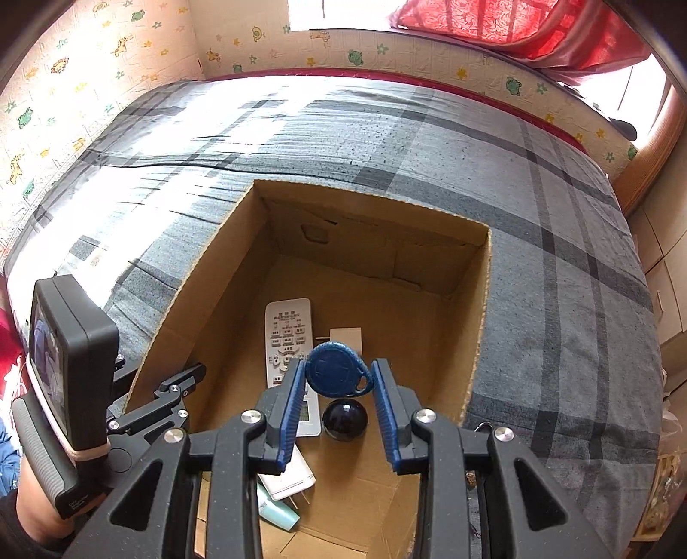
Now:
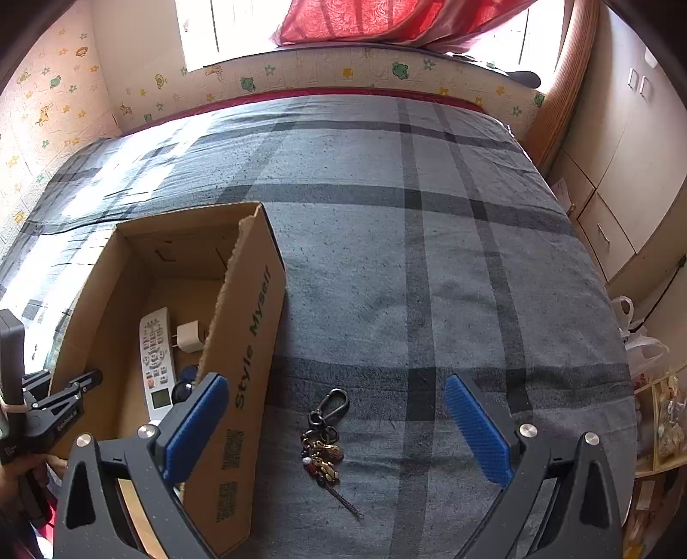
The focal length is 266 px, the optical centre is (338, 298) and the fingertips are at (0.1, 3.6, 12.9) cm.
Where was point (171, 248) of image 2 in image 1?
[331, 230]
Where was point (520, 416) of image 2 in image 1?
[594, 462]
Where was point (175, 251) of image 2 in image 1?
[334, 234]
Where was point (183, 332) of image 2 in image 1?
[339, 338]
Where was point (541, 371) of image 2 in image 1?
[613, 428]
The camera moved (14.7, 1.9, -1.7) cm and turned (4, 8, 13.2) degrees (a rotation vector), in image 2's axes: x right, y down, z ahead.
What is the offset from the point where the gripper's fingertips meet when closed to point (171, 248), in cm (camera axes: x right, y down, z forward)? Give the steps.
Match in image 1: (331, 230)
Lens distortion: too large to triangulate
Depth by eye ≈ 26.8 cm
Right of the camera ≈ -20.0 cm
Down from the camera ≈ -6.0 cm
Offset = (right, down, depth) - fingertips = (-20.0, -6.0, 26.8) - (0.1, 3.6, 12.9) = (-20.1, -9.6, 13.9) cm
Between the fingers? no
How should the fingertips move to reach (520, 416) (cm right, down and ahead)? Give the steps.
Match in image 1: (594, 462)
Lens distortion: too large to triangulate
Depth by eye ≈ 20.6 cm
Right of the camera ≈ 18.8 cm
Down from the camera ≈ 12.2 cm
Offset = (right, down, depth) - fingertips = (18.8, 12.2, 20.6) - (0.1, 3.6, 12.9) = (18.7, 8.6, 7.7) cm
Between the fingers? no
